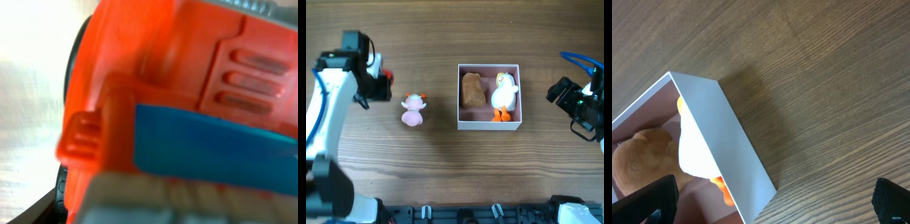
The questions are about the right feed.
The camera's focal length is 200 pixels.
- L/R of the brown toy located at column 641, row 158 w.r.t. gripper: left
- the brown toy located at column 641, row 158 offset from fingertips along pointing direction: 15cm
